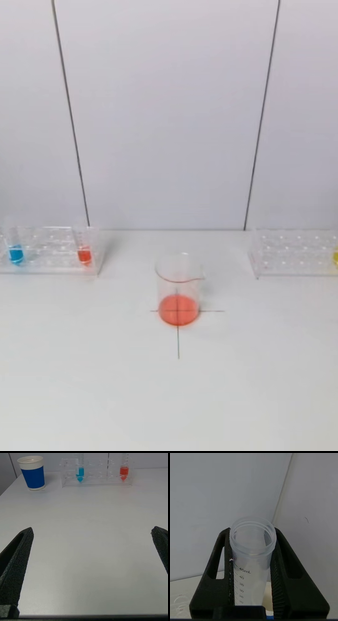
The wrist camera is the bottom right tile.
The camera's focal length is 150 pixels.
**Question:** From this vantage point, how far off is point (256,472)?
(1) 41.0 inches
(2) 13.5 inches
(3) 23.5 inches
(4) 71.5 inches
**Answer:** 2

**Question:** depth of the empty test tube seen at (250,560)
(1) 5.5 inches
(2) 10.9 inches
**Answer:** 1

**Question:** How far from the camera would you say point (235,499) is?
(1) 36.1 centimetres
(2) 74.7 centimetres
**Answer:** 1

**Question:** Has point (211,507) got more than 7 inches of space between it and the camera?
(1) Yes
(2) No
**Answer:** 1

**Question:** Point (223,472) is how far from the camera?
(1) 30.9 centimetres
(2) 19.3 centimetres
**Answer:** 1

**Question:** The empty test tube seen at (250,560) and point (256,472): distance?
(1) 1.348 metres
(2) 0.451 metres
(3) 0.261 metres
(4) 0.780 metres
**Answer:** 3

